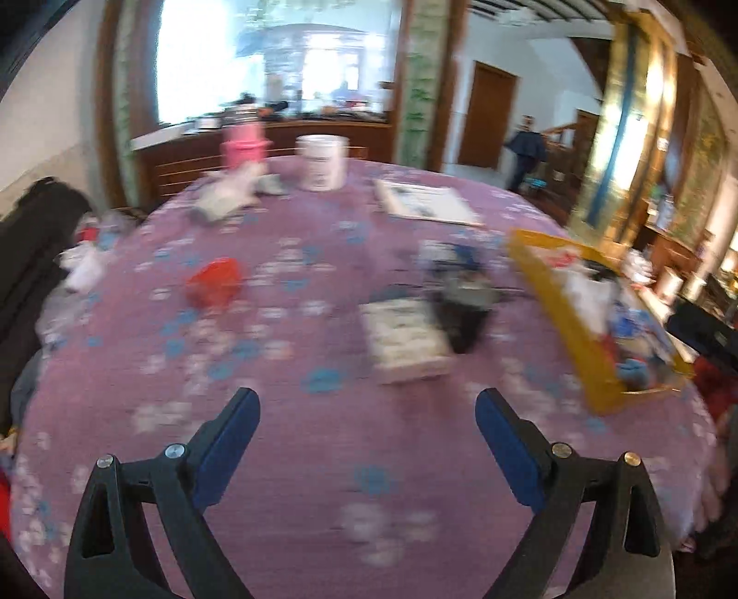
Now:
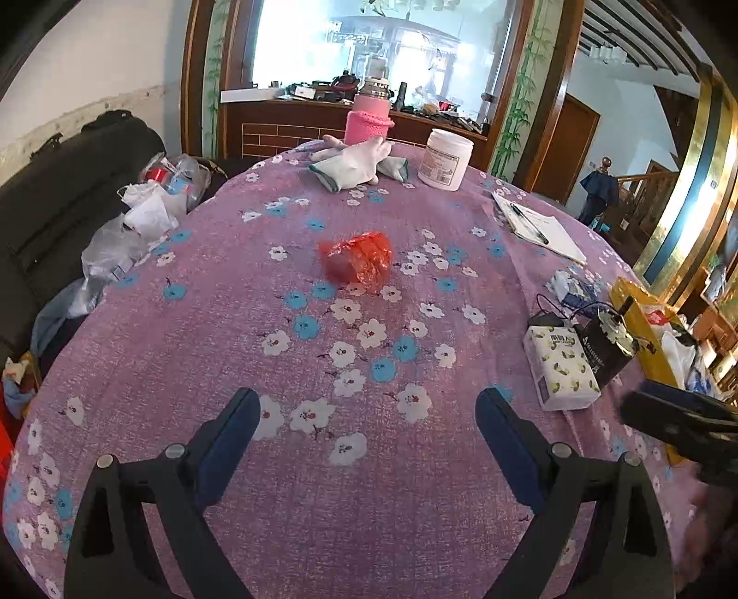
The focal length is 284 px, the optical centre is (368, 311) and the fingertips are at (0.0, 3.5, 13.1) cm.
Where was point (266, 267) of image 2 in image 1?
[150, 307]
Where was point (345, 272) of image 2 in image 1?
[203, 298]
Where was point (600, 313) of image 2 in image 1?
[443, 274]
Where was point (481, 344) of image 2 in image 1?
[318, 332]
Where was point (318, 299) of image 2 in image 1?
[185, 324]
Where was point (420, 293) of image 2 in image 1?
[266, 299]
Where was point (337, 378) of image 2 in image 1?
[189, 381]
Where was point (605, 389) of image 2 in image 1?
[477, 349]
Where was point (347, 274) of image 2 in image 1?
[205, 299]
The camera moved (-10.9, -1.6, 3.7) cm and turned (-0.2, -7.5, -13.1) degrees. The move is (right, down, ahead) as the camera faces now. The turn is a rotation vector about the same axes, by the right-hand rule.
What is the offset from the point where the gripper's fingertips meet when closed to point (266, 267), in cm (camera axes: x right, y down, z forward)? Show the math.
Match in image 1: (150, 307)
Lens distortion: too large to triangulate
Estimated depth ≈ 23.6 cm
Right of the camera ≈ -8.9 cm
Down from the camera ≈ -3.9 cm
Offset = (right, down, depth) − fingertips = (-8.9, -3.9, 23.6) − (0.0, 3.5, 13.1) = (-8.9, -7.4, 10.5) cm
Is that point where the fingertips would close? no
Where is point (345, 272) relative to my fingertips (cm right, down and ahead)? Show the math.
Match in image 1: (203, 298)
Lens distortion: too large to triangulate
Estimated depth ≈ 22.7 cm
Right of the camera = (x − centre x) × depth ÷ focal length = (345 − 368) × 22.7 ÷ 284 = -1.8 cm
Down from the camera = (y − centre y) × depth ÷ focal length = (272 − 311) × 22.7 ÷ 284 = -3.1 cm
Offset = (right, down, depth) − fingertips = (-1.8, -3.1, 22.7) − (0.0, 3.5, 13.1) = (-1.8, -6.6, 9.6) cm
Is that point where the fingertips would close? no
